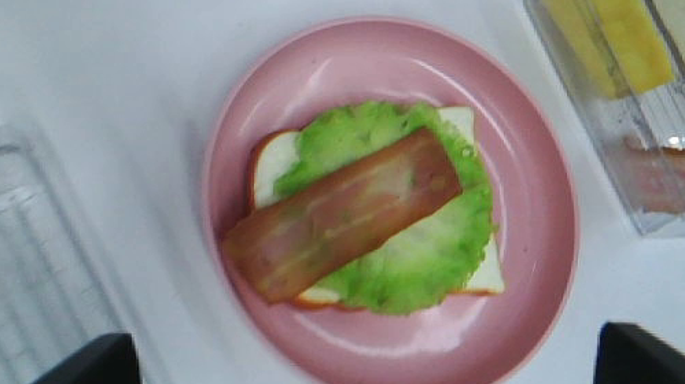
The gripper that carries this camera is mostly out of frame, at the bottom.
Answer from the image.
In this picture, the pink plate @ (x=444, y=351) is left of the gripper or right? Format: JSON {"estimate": "right"}
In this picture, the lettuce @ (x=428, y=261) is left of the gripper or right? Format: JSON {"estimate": "right"}
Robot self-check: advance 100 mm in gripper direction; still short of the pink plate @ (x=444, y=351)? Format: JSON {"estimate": true}
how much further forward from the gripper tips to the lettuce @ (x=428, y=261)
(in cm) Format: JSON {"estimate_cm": 21.4}
